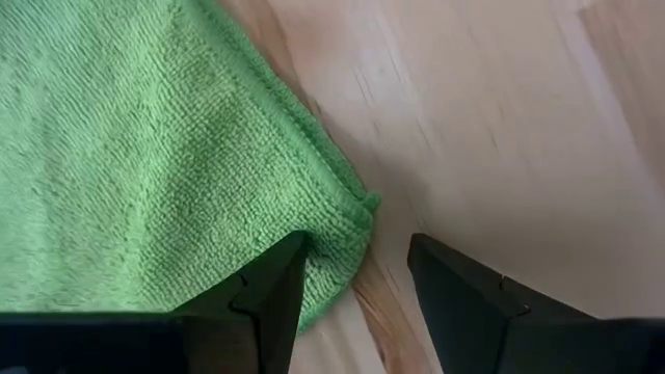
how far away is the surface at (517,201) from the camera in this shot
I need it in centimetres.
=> 9.8
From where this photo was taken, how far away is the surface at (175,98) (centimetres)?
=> 10.6
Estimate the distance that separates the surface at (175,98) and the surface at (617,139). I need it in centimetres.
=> 12.9
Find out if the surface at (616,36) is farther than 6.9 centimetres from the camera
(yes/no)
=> yes
